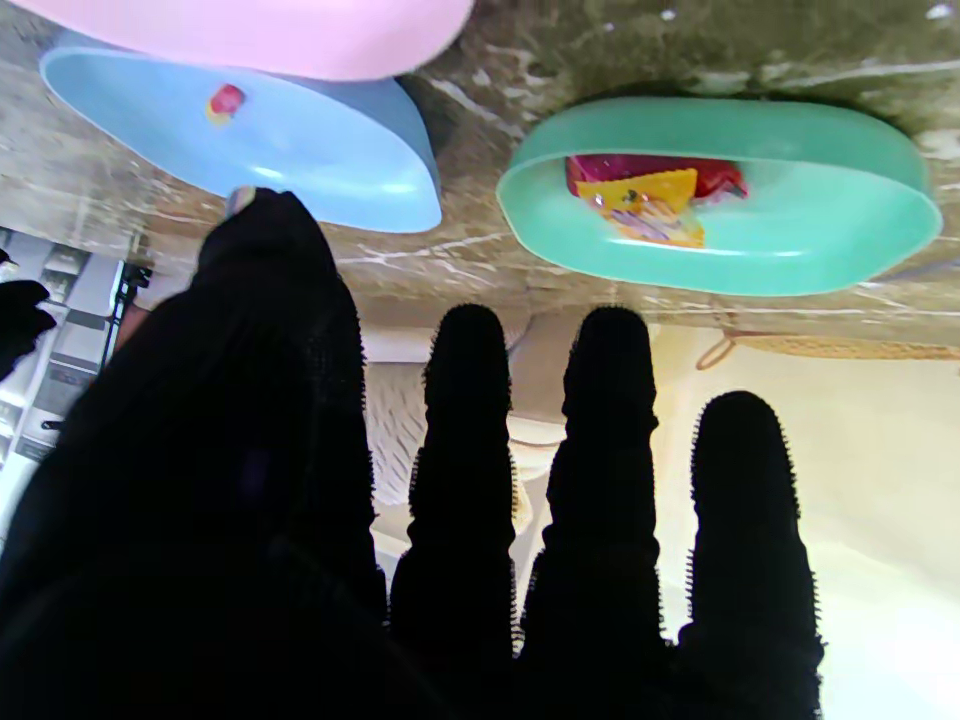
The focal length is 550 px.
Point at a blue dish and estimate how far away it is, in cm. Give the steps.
Location: (325, 141)
Opposite edges: (74, 109), (434, 163)
Apparent size = sqrt((434 - 74)**2 + (163 - 109)**2) = 364 px
True size ~ 13.2 cm
Depth = focal length * true size / apparent size = 550 * 13.2 / 364 = 19.9 cm
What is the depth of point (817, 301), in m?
0.309
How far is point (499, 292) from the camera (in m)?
0.459
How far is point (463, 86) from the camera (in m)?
0.170
